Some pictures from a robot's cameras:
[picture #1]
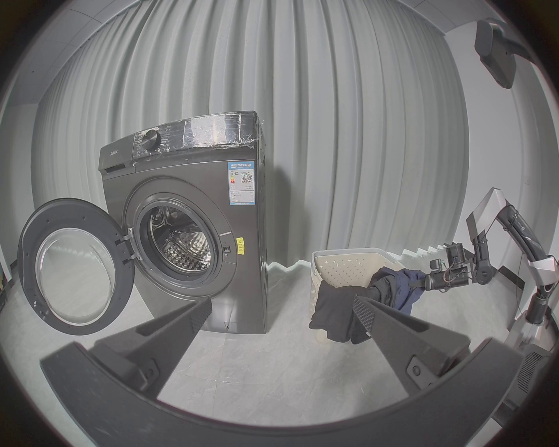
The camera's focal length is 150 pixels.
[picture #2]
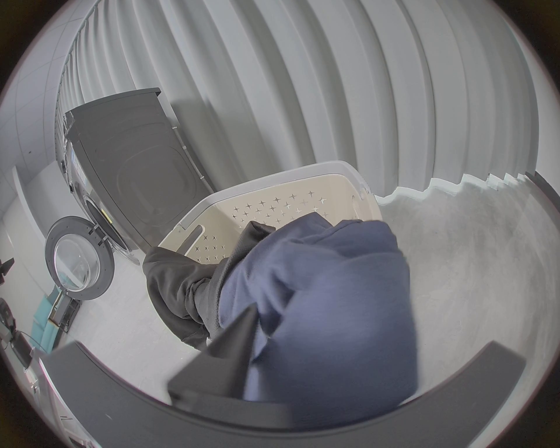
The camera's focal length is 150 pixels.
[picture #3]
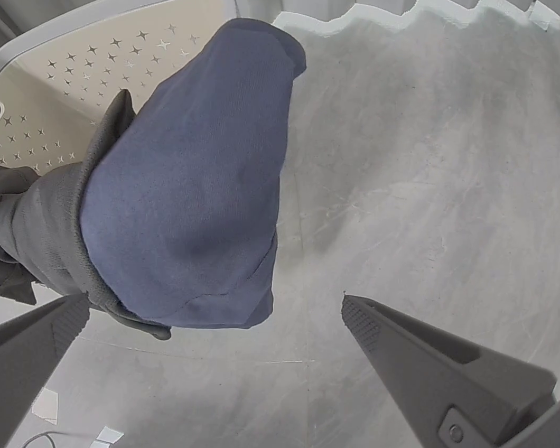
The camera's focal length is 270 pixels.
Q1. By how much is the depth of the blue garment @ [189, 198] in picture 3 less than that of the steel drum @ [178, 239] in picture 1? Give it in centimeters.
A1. 63.6

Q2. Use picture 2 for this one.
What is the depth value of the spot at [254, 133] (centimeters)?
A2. 63.2

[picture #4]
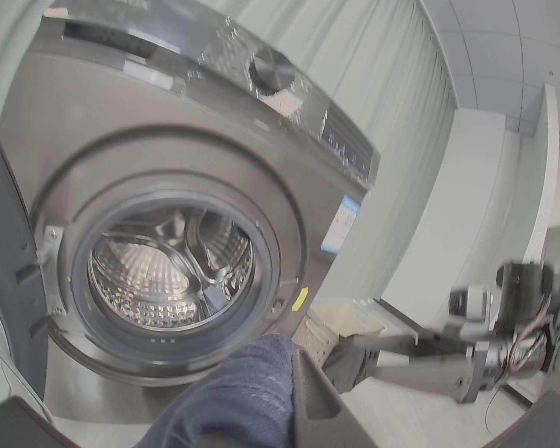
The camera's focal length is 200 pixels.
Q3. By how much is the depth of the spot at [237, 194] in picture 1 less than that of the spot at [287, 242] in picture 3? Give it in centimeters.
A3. 8.5

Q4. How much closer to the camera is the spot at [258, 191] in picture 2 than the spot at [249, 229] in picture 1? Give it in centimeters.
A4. 7.3

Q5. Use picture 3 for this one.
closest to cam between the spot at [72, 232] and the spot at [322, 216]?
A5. spot at [72, 232]

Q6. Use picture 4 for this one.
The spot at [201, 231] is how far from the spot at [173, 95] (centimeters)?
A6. 41.4

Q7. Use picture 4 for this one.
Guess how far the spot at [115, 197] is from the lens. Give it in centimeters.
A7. 18.4

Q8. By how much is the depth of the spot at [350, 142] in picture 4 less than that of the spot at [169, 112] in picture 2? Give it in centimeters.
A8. 14.8

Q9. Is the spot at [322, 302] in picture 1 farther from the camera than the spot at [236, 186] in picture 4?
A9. yes

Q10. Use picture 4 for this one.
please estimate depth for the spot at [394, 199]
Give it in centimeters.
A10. 155.3

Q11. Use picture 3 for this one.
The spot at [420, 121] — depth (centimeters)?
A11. 52.0

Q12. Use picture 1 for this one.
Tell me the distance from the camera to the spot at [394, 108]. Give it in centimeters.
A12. 75.2

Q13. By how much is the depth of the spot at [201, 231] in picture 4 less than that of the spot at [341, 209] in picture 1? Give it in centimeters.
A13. 45.7

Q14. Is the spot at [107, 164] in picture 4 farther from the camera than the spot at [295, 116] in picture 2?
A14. no

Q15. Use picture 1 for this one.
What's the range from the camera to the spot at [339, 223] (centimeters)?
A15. 103.1

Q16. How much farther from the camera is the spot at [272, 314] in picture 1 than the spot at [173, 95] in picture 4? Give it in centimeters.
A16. 54.4

